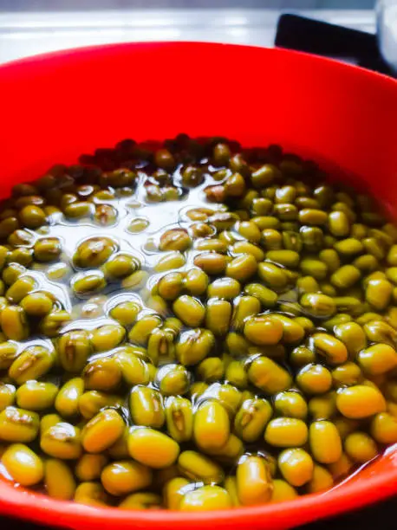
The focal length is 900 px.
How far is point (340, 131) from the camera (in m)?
0.354
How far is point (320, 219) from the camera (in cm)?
33.5
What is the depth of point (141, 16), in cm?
41.4
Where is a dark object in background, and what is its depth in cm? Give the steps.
Pixel: (330, 42)
Edges: (277, 26), (388, 67)
Span in the image = √((388 − 277)² + (67 − 26)²) = 118 px
Physical span ≈ 5.0 cm
Distance = focal length × physical span / span in the image = 900 × 5.0 / 118 = 38.1 cm
